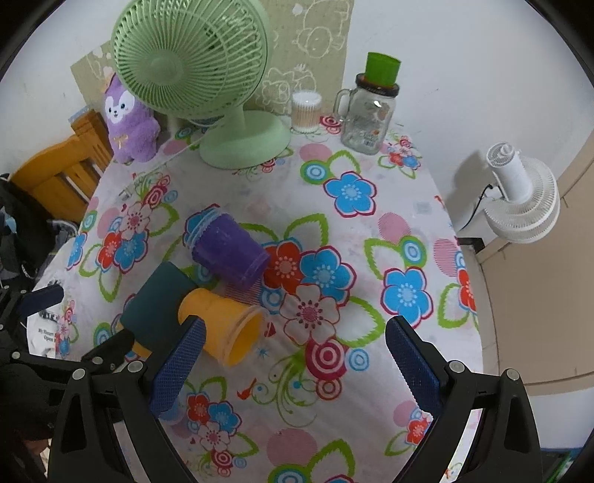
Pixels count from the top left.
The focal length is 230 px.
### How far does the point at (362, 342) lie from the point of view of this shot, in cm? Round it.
Roughly 25 cm

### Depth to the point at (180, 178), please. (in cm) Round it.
Roughly 35 cm

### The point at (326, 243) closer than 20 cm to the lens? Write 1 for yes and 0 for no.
0

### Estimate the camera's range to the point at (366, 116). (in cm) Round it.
Roughly 31 cm

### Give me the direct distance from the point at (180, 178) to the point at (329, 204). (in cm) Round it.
Roughly 26 cm

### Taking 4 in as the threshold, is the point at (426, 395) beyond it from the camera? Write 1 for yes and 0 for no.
0

